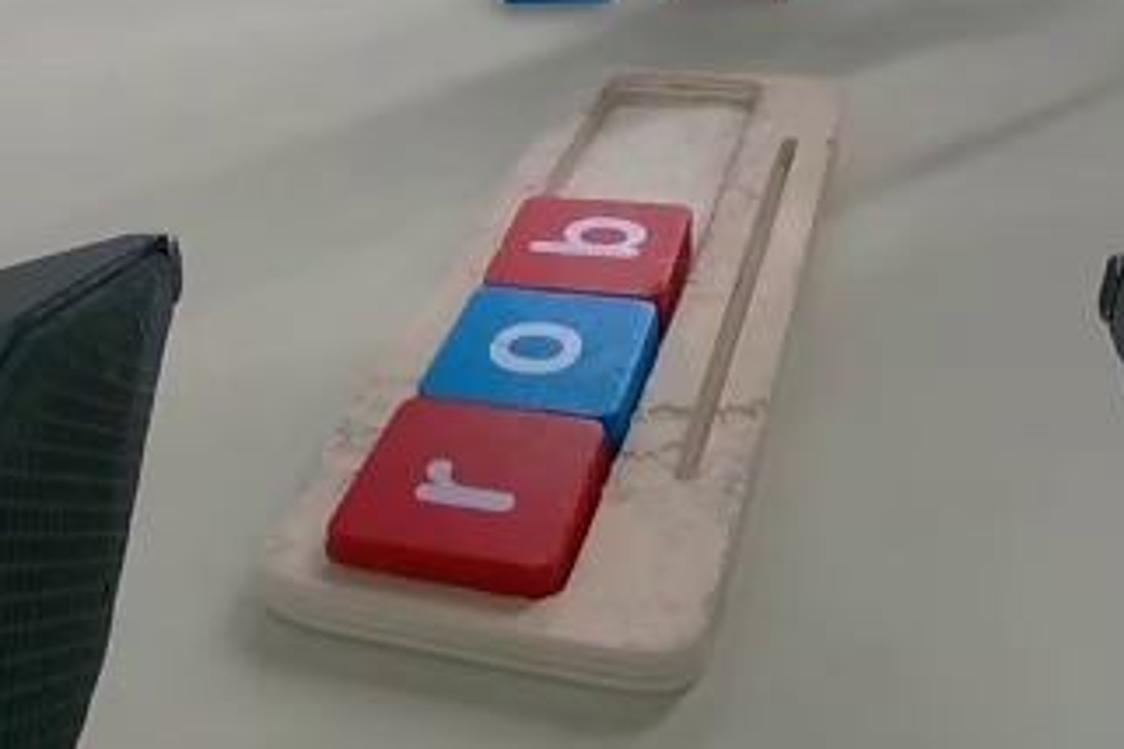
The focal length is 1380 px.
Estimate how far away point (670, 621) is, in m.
0.159
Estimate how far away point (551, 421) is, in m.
0.186
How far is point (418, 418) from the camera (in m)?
0.188
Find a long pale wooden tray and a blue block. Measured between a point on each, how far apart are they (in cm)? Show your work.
Long pale wooden tray: at (737, 148), depth ≈ 26.6 cm
Blue block: at (565, 355), depth ≈ 19.9 cm
Gap across the image ≈ 4.8 cm
Depth gap = 26.6 - 19.9 = 6.7 cm
Straight-line distance = √(gap across the image² + depth gap²) = √(4.8² + 6.7²) = 8.2 cm
